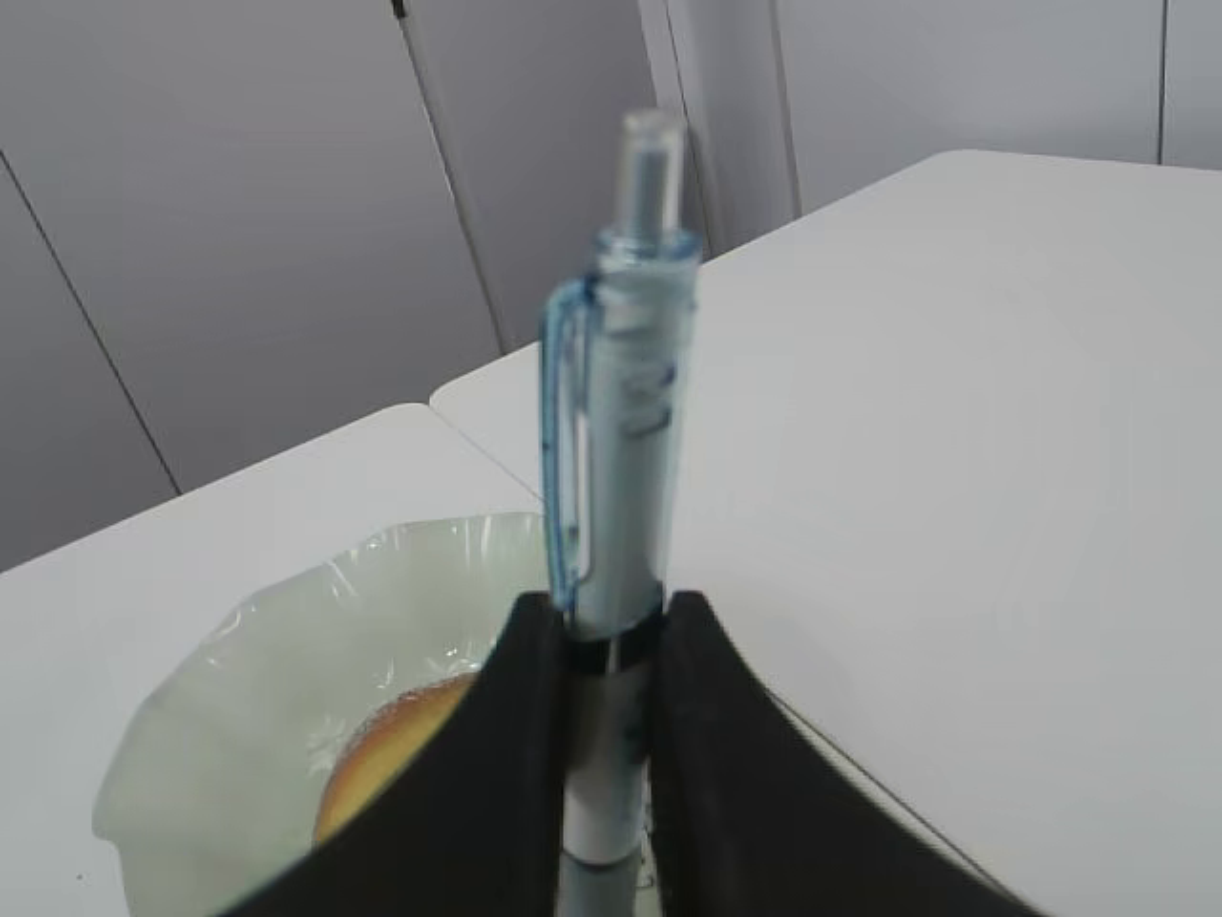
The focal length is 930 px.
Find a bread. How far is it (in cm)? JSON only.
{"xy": [388, 740], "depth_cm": 31.1}
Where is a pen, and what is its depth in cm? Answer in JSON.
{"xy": [617, 325], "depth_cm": 9.3}
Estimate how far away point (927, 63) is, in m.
0.957
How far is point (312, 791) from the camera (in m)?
0.391
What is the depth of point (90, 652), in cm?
53.0
